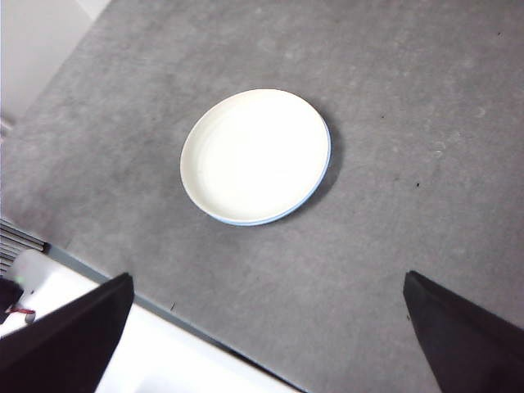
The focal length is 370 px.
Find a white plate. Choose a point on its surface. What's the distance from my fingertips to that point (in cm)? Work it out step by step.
Where the fingertips would meet: pixel (271, 283), depth ≈ 12.3 cm
White plate: pixel (255, 157), depth ≈ 50.4 cm
Ahead = object depth - fingertip depth = 50.4 - 12.3 = 38.1 cm
Right of the fingertips ≈ -1.8 cm
Down from the fingertips ≈ -8.1 cm
Total distance = √(ahead² + right² + down²) = √(38.1² + (-1.8)² + (-8.1)²) = 39.0 cm
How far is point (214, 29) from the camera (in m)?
0.669
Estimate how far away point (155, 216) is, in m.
0.529
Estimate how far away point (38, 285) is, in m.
0.537
